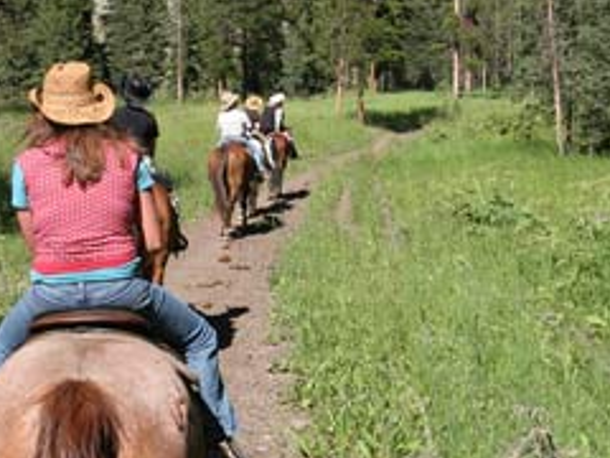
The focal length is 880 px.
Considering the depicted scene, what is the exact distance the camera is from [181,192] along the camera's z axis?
19021 mm

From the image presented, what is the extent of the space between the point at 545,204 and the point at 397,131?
28.9m

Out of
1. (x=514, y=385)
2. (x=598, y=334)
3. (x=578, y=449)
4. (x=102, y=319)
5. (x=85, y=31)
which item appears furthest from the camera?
(x=85, y=31)

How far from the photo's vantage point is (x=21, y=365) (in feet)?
9.81

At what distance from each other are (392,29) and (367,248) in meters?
34.5

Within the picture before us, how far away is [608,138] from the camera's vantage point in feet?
88.2

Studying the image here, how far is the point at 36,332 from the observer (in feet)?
11.5

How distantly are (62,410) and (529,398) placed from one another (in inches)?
156

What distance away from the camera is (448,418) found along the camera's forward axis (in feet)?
18.0

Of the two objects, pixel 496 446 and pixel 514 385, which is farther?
pixel 514 385

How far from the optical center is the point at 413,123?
47529 mm

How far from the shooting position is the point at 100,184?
12.2 ft

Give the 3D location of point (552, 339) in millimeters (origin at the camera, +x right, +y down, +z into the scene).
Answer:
(1983, 904, 7566)

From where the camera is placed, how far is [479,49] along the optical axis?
78629 mm

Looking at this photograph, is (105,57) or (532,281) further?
(105,57)

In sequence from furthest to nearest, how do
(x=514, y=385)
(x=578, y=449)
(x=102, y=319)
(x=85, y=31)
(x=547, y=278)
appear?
(x=85, y=31) > (x=547, y=278) > (x=514, y=385) > (x=578, y=449) > (x=102, y=319)

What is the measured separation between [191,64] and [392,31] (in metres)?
33.1

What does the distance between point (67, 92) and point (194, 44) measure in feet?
234

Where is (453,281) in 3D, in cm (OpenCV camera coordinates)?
(152, 55, 956)

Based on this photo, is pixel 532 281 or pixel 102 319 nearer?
pixel 102 319

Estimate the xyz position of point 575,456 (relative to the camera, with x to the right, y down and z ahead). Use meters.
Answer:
(1.33, 1.14, 4.65)

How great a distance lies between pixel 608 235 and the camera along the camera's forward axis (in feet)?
38.3

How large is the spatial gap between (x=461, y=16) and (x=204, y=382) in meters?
59.1
